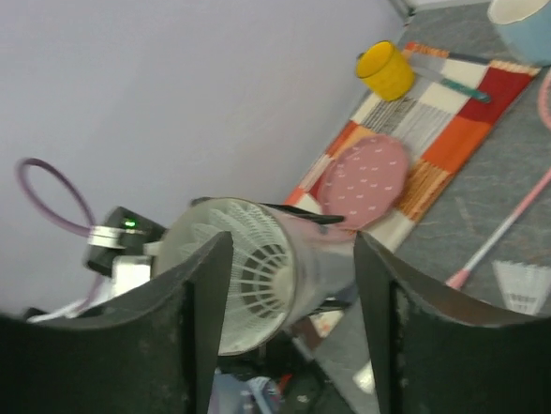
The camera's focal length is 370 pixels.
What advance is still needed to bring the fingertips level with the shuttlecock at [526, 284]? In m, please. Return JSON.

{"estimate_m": 0.088}

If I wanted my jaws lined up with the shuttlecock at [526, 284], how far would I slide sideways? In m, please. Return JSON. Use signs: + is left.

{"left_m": -0.242}

